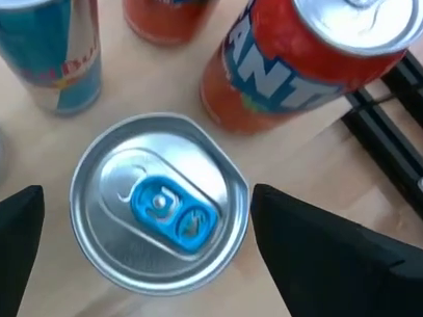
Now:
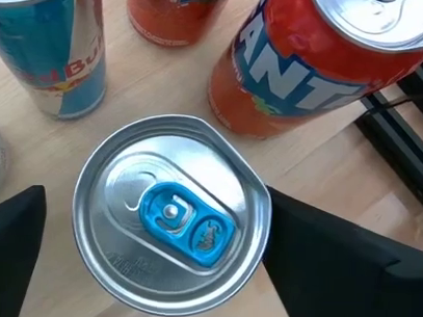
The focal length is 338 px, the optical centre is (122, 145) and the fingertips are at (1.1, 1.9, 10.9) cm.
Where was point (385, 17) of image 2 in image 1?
[360, 22]
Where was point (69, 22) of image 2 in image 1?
[65, 25]
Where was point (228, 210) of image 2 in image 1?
[211, 201]
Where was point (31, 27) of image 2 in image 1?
[30, 30]
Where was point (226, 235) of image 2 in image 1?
[209, 223]
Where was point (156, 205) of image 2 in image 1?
[146, 196]
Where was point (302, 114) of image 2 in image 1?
[288, 112]
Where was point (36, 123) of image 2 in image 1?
[35, 118]
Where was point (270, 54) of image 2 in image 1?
[256, 55]
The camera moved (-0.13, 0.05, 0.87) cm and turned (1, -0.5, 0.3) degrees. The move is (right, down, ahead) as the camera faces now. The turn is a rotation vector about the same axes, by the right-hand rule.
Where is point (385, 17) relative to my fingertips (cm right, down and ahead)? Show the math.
In image 1: (360, 22)
Lens distortion: small
Corrected for the turn = (360, 22) rotated by (-1, 0.5, -0.3) degrees = (362, 27)
Shift in x = 362 - 385 = -23 px
Pixels from centre = 362 - 122 = 240 px
Depth = (focal length * move right - pixels from centre * move ahead) / shift = (338 * (-0.13) - 240 * 0.87) / (-23) = (-43.94 - 208.8) / (-23) = -252.74 / (-23) = 11.0 cm
Right of the camera ~ 8.7 cm
Down from the camera ~ -4.3 cm
From the fingertips = (right, down, depth) - fingertips = (8.7, -4.3, 11.0) - (1.1, 1.9, 10.9) = (7.6, -6.2, 0.1) cm
Is that point where the fingertips would close? no
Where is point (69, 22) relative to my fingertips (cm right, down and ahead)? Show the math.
In image 1: (65, 25)
Lens distortion: small
Corrected for the turn = (65, 25) rotated by (-1, 0.5, -0.3) degrees = (68, 32)
Shift in y = 32 - 22 = 10 px
Pixels from centre = 32 - 145 = -113 px
Depth = (focal length * move down - pixels from centre * move ahead) / shift = (338 * 0.05 - (-113) * 0.87) / 10 = (16.9 - (-98.31)) / 10 = 115.21 / 10 = 11.5 cm
Right of the camera = (x - centre x) * depth / focal length = (69 - 122) * 11.5 / 338 = -1.8 cm
Down from the camera = (y - centre y) * depth / focal length = (22 - 145) * 11.5 / 338 = -4.2 cm
From the fingertips = (right, down, depth) - fingertips = (-1.8, -4.2, 11.5) - (1.1, 1.9, 10.9) = (-2.9, -6.1, 0.6) cm
Is that point where the fingertips would close? no
